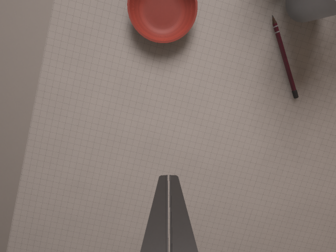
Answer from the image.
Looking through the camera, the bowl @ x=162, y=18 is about 35 cm away.
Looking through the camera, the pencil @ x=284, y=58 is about 37 cm away.
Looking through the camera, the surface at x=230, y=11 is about 36 cm away.
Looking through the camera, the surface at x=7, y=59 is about 94 cm away.
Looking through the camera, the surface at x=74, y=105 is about 37 cm away.
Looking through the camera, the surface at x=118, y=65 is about 36 cm away.
